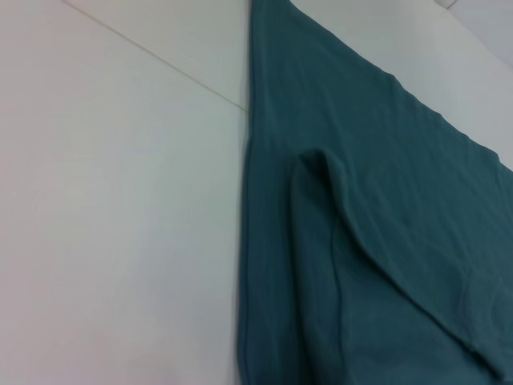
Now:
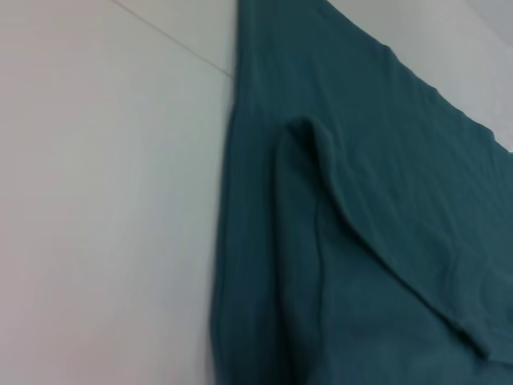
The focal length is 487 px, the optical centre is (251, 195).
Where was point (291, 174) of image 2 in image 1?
[306, 203]
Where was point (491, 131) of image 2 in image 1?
[496, 154]
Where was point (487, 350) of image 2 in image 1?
[502, 371]
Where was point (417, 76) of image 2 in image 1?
[421, 102]
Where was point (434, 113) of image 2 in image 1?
[439, 137]
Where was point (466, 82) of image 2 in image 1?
[468, 105]
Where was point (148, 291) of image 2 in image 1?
[178, 320]
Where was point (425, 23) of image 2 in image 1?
[426, 50]
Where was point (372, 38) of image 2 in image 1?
[376, 67]
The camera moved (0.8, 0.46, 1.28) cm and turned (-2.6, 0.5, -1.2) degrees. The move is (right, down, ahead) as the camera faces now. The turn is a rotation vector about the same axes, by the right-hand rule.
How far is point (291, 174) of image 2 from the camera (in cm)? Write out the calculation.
Same point in image 1: (306, 203)
Lens distortion: small
Corrected for the turn = (306, 203) rotated by (2.6, -0.5, 1.2) degrees = (302, 182)
Shift in x = 302 - 291 = 11 px
Pixels from centre = 302 - 251 = 51 px
Depth = (focal length * move right - pixels from centre * move ahead) / shift = (487 * 0.8 - 51 * 1.28) / 11 = (389.6 - 65.28) / 11 = 324.32 / 11 = 29.5 cm
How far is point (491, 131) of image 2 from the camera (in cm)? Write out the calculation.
Same point in image 1: (496, 154)
Lens distortion: small
Corrected for the turn = (496, 154) rotated by (2.6, -0.5, 1.2) degrees = (493, 137)
Shift in y = 137 - 131 = 6 px, too small to triangulate
Estimated depth ≈ 60.8 cm
